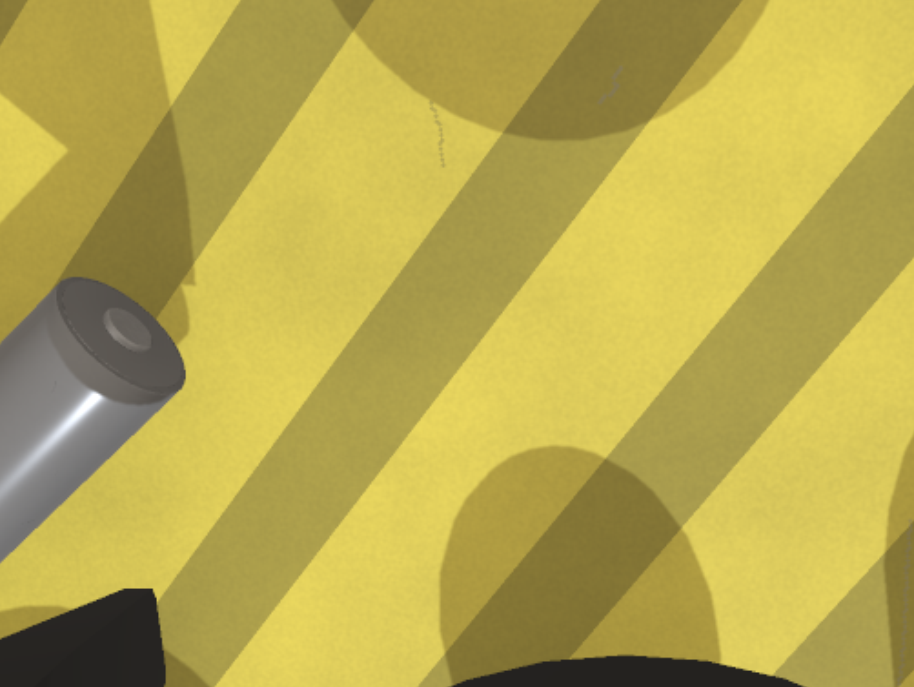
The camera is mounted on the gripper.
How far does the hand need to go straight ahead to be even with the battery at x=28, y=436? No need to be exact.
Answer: Approx. 21 millimetres.
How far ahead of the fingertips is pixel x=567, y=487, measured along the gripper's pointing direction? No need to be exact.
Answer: Roughly 34 millimetres.
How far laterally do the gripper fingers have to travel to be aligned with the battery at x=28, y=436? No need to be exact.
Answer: I'd say 74 millimetres to the left.
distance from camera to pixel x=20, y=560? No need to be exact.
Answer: It's roughly 177 millimetres from the lens.
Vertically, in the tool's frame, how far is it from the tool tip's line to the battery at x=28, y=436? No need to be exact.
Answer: Go 15 millimetres up.
